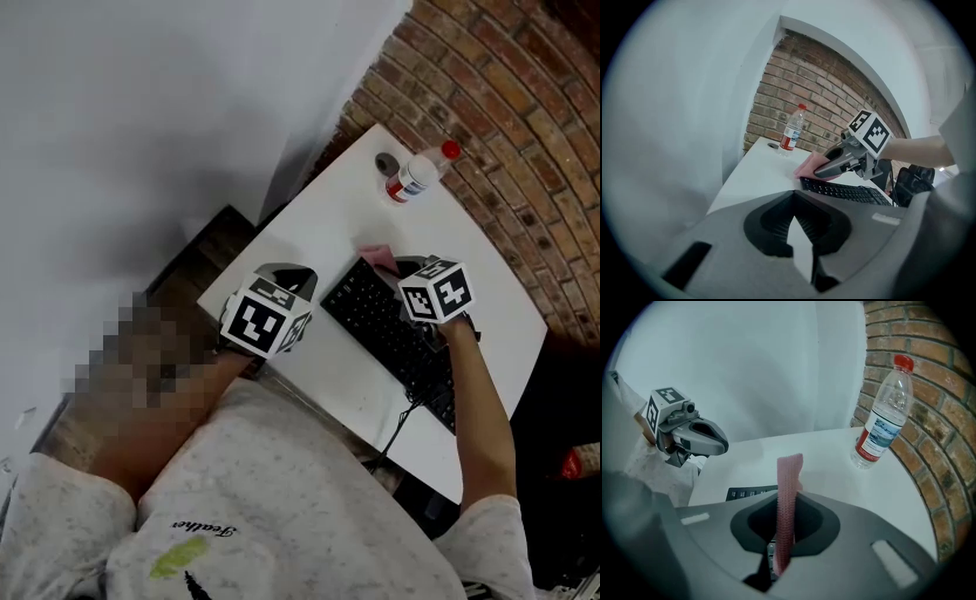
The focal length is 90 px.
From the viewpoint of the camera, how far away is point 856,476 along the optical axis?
0.163 meters

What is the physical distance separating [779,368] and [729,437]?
0.446 metres

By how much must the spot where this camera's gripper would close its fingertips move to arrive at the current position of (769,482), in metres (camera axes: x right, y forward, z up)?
(-0.036, 0.069, -0.021)

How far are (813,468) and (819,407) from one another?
0.291 metres

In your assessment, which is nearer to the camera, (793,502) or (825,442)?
(793,502)

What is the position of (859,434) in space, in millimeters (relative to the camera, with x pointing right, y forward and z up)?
(248, 265, 46)

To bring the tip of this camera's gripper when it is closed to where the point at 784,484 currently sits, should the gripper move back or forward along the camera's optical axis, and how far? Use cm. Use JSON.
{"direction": "back", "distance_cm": 2.1}

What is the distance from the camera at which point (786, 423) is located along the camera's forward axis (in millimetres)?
426

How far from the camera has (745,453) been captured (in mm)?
244

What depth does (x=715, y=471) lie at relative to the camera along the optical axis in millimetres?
203

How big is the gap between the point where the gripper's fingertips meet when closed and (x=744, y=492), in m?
0.083

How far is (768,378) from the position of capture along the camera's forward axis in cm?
29.1

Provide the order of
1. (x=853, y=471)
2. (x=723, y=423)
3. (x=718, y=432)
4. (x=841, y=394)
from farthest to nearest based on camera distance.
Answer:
(x=723, y=423) → (x=841, y=394) → (x=853, y=471) → (x=718, y=432)

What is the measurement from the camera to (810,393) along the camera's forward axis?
32.2cm

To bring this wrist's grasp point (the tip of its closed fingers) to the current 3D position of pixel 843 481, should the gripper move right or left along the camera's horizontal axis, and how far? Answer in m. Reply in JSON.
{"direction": "right", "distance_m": 0.118}

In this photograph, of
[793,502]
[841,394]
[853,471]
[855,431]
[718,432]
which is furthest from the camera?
[841,394]

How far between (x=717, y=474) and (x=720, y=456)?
0.072 meters

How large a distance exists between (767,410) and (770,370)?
0.171 m

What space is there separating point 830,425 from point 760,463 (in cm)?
38.4

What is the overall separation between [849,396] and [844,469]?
0.342 metres

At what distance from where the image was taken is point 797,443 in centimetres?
25.5

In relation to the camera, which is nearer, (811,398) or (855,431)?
(855,431)

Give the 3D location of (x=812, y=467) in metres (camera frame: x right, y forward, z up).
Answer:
(0.052, 0.193, -0.046)

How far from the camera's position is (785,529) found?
0.068m

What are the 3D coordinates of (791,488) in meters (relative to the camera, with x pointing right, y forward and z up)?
(0.002, 0.083, -0.041)

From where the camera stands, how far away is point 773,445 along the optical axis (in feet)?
0.840
